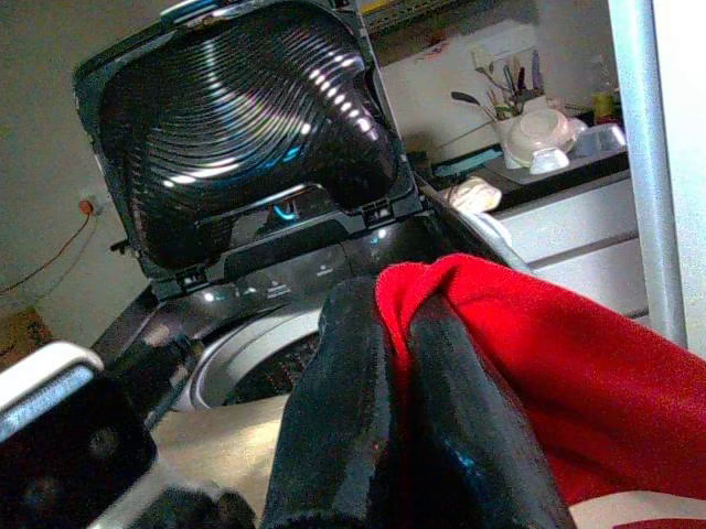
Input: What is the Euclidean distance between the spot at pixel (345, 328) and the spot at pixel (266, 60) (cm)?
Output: 65.0 cm.
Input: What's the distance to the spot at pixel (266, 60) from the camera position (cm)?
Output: 63.7 cm.
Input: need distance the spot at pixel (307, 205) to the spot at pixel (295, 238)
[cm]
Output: 6.1 cm.
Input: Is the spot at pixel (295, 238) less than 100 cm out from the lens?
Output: Yes.
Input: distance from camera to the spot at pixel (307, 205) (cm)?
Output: 72.8 cm.
